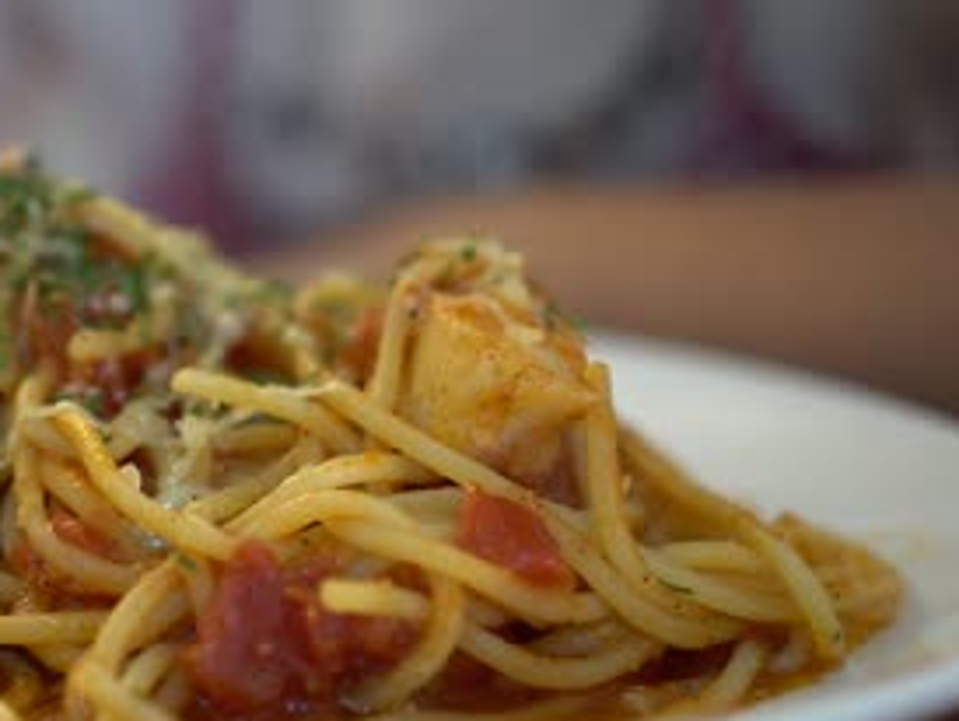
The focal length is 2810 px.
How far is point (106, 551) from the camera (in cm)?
32.5
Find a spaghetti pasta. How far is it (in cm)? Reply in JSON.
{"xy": [141, 502], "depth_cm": 32.1}
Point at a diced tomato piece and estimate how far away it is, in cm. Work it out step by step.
Position in the image: (281, 642)
Endpoints: (197, 638), (411, 642)
Apparent size = √((411 − 197)² + (642 − 638)²) = 214 px
True size ≈ 2.3 cm
Depth = focal length × true size / apparent size = 2810 × 2.3 / 214 = 30.2 cm
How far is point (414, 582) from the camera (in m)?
0.309
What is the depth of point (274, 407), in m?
0.332
